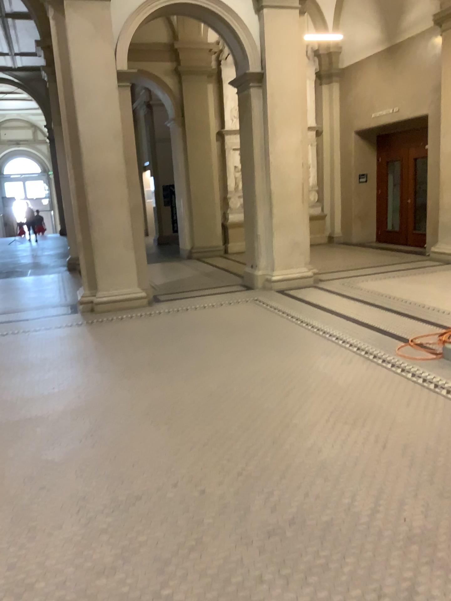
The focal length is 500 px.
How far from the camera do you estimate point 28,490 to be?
2682mm

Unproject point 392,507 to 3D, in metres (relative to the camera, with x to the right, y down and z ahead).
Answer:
(0.80, 1.01, 2.38)

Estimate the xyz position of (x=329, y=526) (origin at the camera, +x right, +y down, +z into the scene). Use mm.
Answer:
(473, 1053, 2275)

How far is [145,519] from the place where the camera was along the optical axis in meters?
2.40

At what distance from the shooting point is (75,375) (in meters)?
4.38

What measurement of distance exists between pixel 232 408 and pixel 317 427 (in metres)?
0.64

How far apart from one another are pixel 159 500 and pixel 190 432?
0.74 m

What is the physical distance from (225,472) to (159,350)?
7.70 ft

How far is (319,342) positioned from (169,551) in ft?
10.0

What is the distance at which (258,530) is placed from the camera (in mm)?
2273

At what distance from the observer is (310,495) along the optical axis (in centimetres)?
251

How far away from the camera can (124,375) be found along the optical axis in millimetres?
4328

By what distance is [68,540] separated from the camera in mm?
2273

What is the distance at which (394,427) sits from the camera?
3.16 m

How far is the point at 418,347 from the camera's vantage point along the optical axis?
4.56m

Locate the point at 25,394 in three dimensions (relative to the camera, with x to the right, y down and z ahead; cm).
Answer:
(-159, 81, 402)

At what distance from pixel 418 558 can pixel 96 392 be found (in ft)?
8.76
